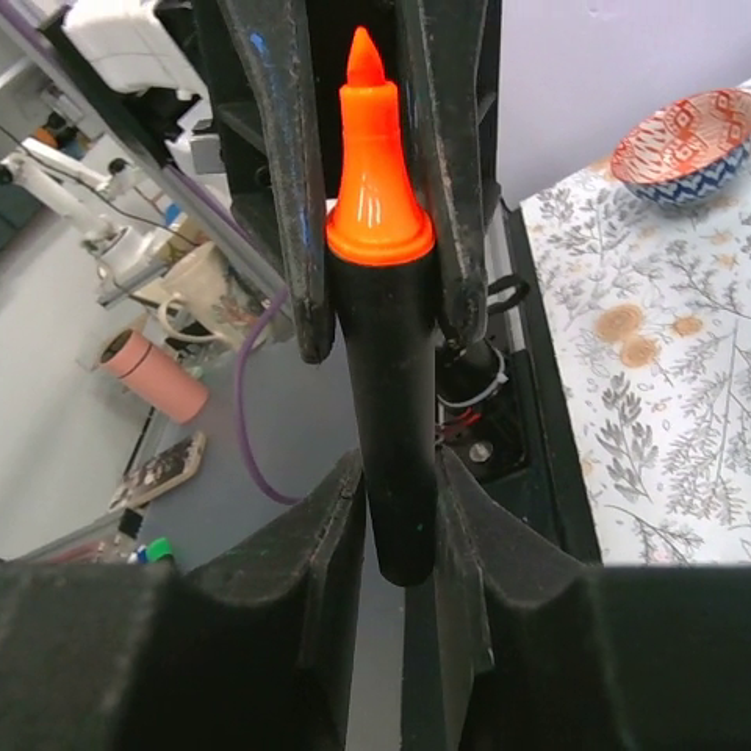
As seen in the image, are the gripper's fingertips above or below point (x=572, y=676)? above
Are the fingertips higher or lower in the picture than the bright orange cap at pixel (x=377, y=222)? lower
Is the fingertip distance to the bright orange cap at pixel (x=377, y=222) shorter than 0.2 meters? yes
